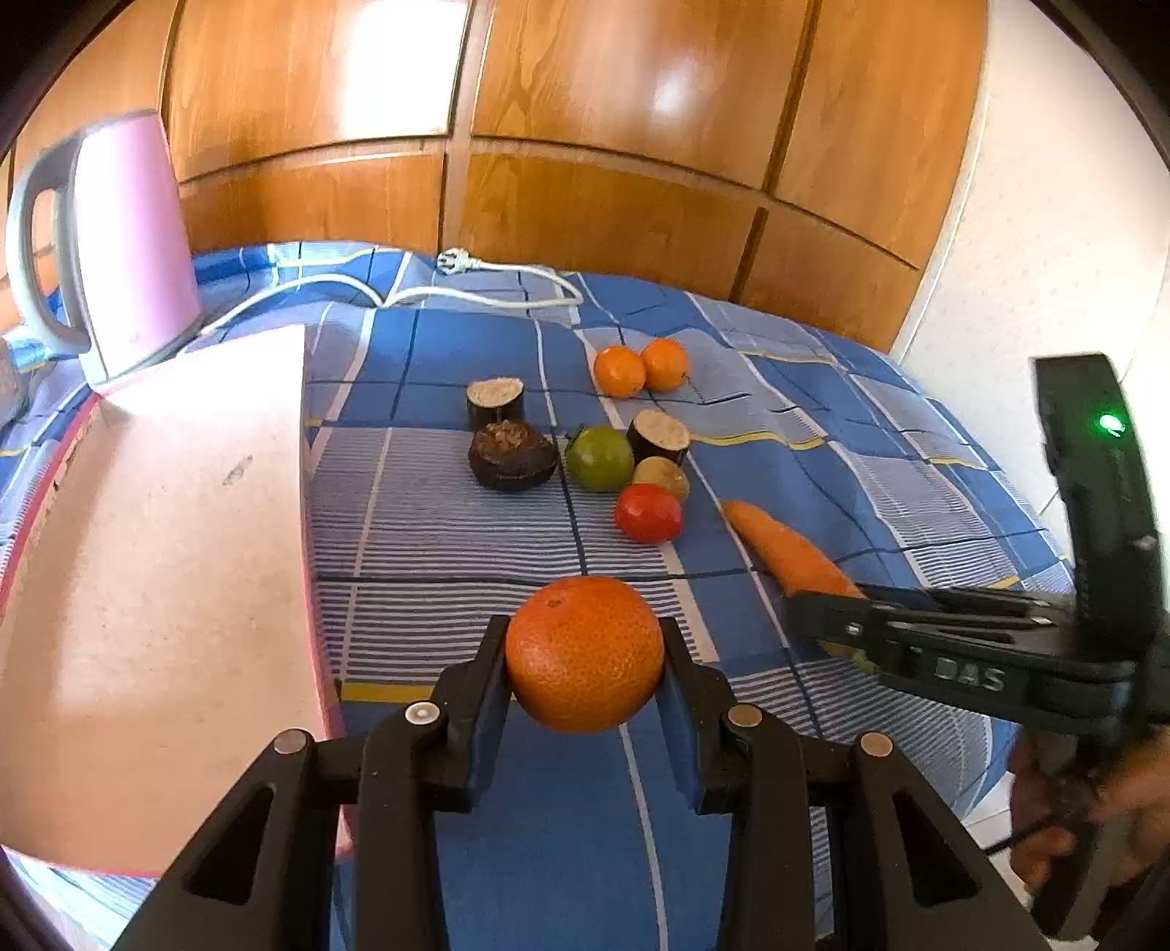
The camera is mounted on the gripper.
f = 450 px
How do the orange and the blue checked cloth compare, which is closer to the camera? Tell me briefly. The orange, I think.
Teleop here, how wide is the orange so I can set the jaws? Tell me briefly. 3.7 cm
